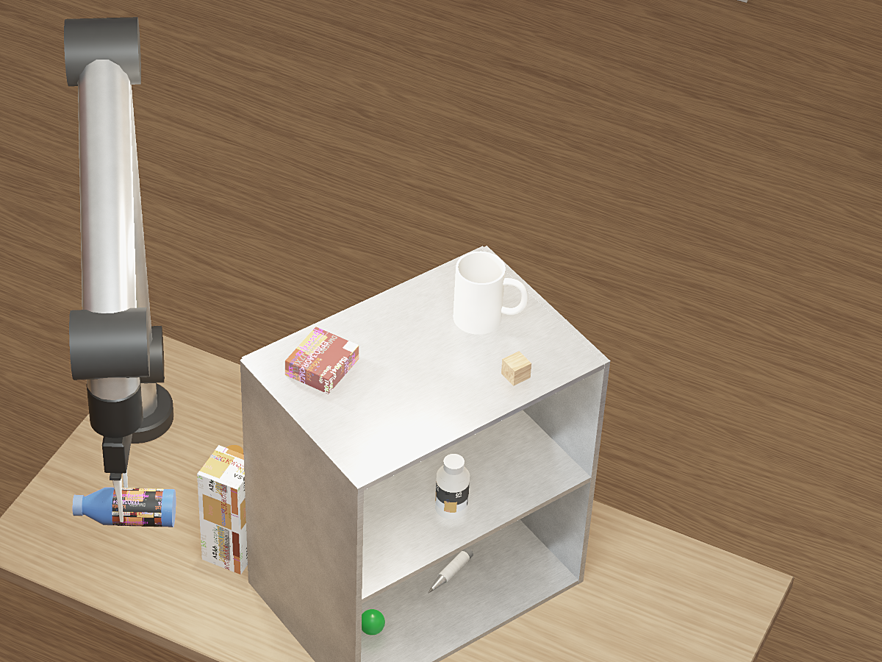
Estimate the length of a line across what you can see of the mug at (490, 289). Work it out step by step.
True size ~ 11.1 cm
Edges: (490, 254), (490, 331)
Size in pixels = 331 - 254 = 77 px
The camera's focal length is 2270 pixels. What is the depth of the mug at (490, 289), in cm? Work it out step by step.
Depth = focal length * true size / size in pixels = 2270 * 11.1 / 77 = 327.2 cm
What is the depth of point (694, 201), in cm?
529.3
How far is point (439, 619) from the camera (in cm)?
350.4
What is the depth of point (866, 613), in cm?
442.5
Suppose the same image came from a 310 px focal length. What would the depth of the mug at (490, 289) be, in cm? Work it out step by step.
Depth = focal length * true size / size in pixels = 310 * 11.1 / 77 = 44.7 cm
